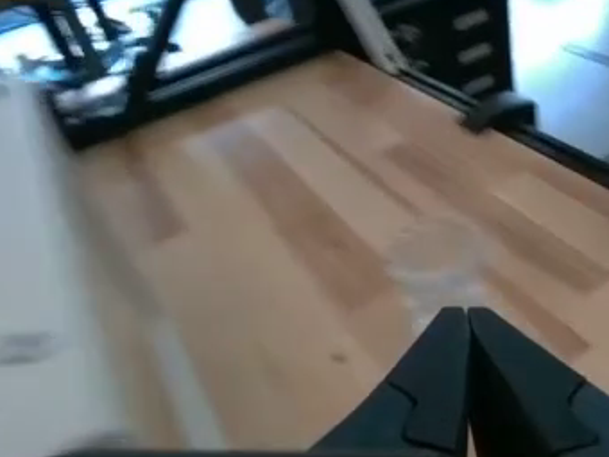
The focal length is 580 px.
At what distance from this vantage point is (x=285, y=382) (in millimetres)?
315

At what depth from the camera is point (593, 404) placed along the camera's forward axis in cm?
6.3

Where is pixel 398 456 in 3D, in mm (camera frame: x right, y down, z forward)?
(6, 14, 35)

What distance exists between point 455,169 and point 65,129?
0.421 m

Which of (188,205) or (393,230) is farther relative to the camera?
(188,205)

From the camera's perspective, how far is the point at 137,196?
54.6 centimetres

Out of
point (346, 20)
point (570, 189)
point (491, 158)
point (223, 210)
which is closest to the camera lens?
point (570, 189)

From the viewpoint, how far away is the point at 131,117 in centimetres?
66.3

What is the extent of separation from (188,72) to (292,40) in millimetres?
128

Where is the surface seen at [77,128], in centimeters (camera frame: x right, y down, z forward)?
(-22.8, -10.3, 65.2)

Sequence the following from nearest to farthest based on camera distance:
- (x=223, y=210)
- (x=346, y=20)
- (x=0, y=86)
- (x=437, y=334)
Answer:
(x=437, y=334)
(x=0, y=86)
(x=223, y=210)
(x=346, y=20)

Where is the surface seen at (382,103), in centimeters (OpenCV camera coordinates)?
(7.7, -12.3, 56.6)

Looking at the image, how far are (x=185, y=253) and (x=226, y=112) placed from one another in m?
0.249

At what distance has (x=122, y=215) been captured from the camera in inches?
20.54

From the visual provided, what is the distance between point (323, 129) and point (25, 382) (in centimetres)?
46.4

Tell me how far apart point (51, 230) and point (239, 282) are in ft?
0.819

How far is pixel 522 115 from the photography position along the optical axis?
465 mm

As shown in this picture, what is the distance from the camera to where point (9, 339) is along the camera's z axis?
0.120m

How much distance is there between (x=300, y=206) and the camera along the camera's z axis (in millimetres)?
453

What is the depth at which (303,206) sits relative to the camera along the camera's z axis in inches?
17.79

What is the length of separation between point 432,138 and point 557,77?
2.171 m

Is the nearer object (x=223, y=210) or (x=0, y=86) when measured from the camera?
(x=0, y=86)

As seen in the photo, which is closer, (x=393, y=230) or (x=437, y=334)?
(x=437, y=334)
